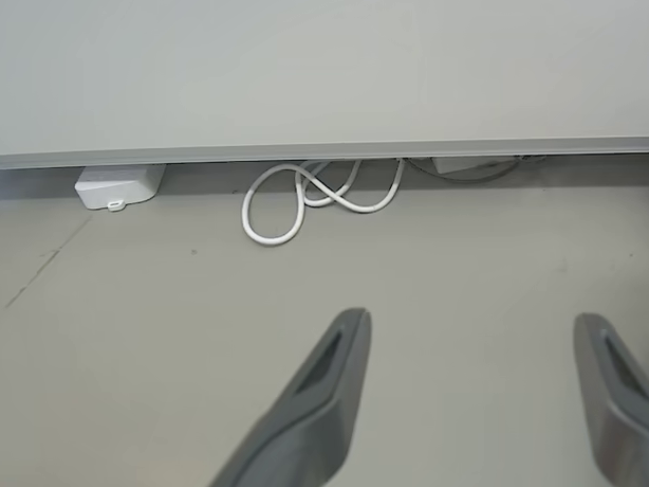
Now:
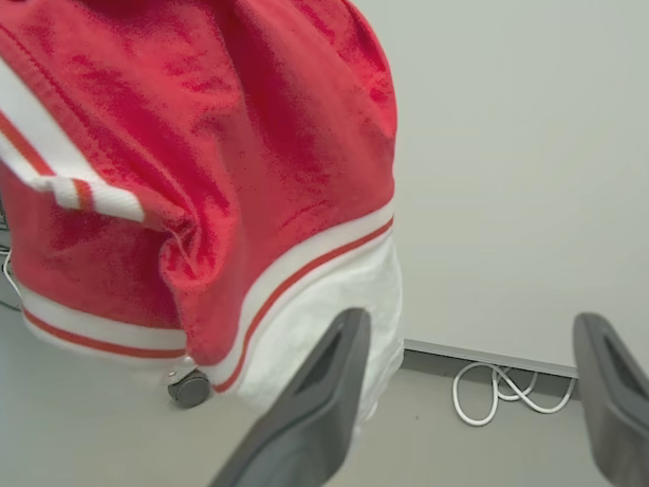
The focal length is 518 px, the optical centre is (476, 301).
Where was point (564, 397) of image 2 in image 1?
[392, 188]
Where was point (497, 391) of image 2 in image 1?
[302, 197]
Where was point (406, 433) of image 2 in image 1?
[177, 274]
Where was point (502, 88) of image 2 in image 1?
out of view
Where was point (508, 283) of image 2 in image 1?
[257, 24]
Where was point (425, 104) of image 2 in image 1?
out of view
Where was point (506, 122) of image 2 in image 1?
out of view
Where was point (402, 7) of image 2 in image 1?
out of view
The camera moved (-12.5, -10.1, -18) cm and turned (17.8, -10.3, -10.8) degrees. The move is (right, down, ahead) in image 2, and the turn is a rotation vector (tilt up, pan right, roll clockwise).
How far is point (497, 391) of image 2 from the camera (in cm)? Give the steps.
Same point in image 1: (302, 197)
Lens distortion: small
Without the rotation = (302, 197) rotated by (-17.8, 10.3, 10.8) degrees = (410, 339)
Disparity in x = 410 - 497 = -87 px
Pixels from centre = 410 - 476 = -66 px
Depth = (focal length * move right - pixels from centre * move ahead) / disparity = (518 * (-12.5) - (-66) * (-18)) / (-87) = (-6475 - 1188) / (-87) = -7663 / (-87) = 88.1 cm
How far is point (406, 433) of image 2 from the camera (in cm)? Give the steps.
Same point in image 1: (177, 274)
Lens distortion: small
Without the rotation = (177, 274) rotated by (-17.8, 10.3, 10.8) degrees = (282, 388)
Disparity in x = 282 - 406 = -124 px
Pixels from centre = 282 - 476 = -194 px
Depth = (focal length * move right - pixels from centre * move ahead) / disparity = (518 * (-12.5) - (-194) * (-18)) / (-124) = (-6475 - 3492) / (-124) = -9967 / (-124) = 80.4 cm
